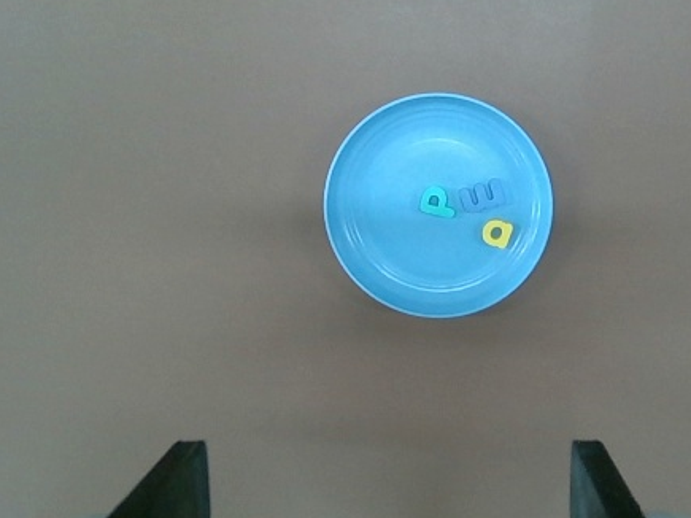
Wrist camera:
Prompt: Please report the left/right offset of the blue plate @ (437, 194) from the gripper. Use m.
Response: right by 0.016m

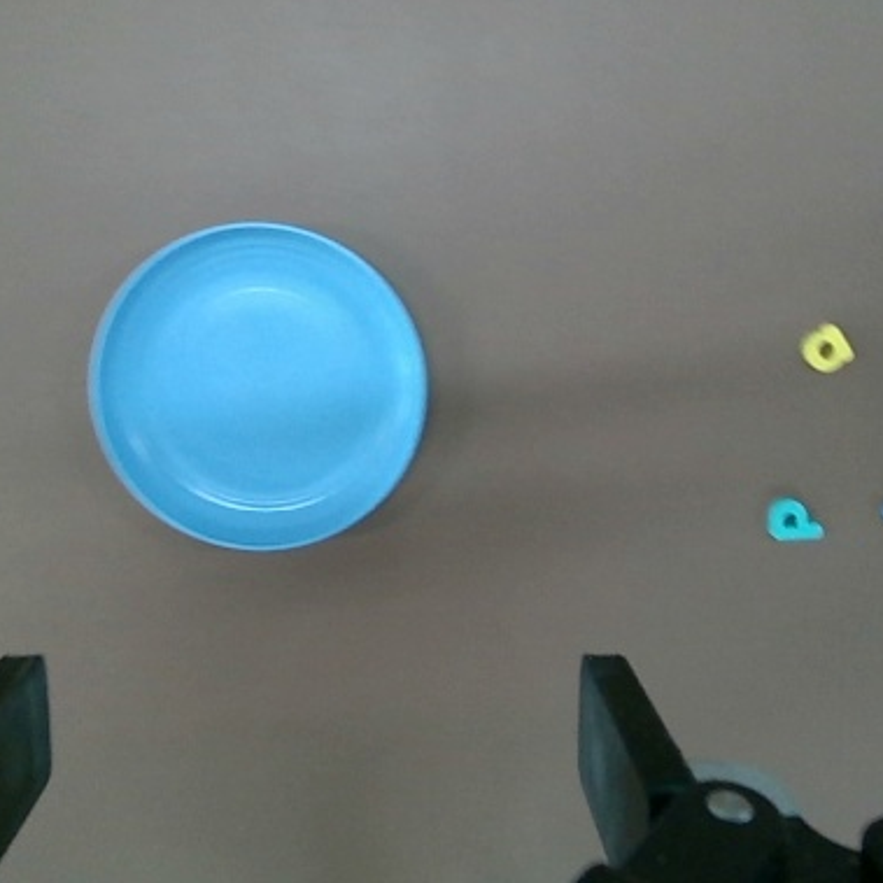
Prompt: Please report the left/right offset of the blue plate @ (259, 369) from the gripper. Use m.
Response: left by 0.059m

